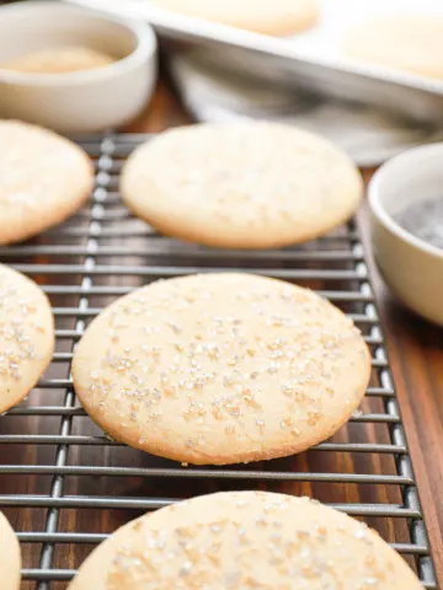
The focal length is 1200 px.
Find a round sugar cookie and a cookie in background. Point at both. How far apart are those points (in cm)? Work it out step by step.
Round sugar cookie: at (220, 369), depth ≈ 31.7 cm
Cookie in background: at (241, 184), depth ≈ 38.5 cm
Difference across the image ≈ 5.5 cm
Depth difference = 38.5 − 31.7 = 6.8 cm
Straight-line distance = √(difference across the image² + depth difference²) = √(5.5² + 6.8²) = 8.7 cm
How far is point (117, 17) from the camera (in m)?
0.446
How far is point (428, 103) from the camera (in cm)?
40.9
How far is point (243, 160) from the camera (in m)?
0.397
